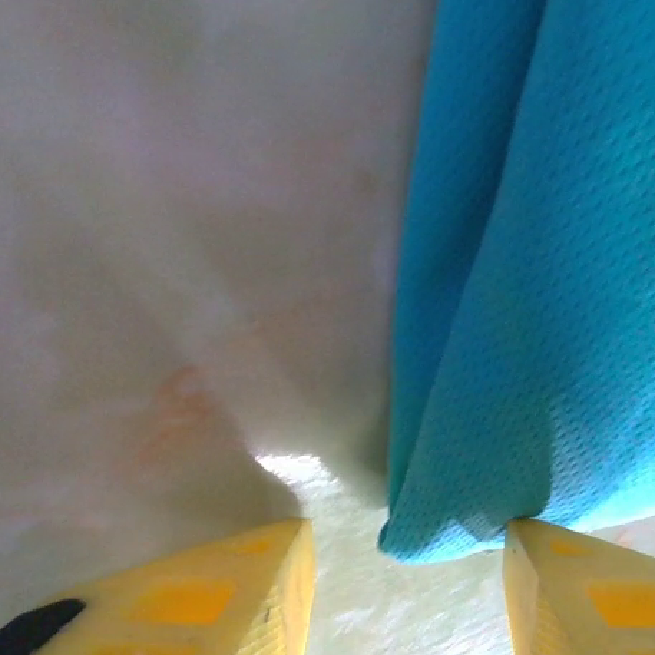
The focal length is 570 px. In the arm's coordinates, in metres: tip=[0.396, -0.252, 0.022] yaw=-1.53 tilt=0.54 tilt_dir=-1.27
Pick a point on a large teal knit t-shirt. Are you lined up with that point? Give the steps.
Large teal knit t-shirt: at (625, 346)
Spot straight below the gripper: (407, 511)
Offset right in the picture: about 0.032 m
Offset up in the picture: about 0.029 m
Picture right, in the arm's axes = (cos(yaw), sin(yaw)) = (cos(-1.53), sin(-1.53)) = (0.041, -0.999)
Picture up, in the arm's axes = (-sin(yaw), cos(yaw)) = (0.999, 0.041)
Move = offset right * picture right + offset up * picture up = 0.032 * (0.041, -0.999) + 0.029 * (0.999, 0.041) = (0.030, -0.031) m
New position = tip + move = (0.396, -0.252) + (0.030, -0.031) = (0.426, -0.283) m
Length of the move = sqrt(0.030^2 + (-0.031)^2) = 0.043 m
Lined up (within 0.02 m)? 0.043 >= 0.02, so no
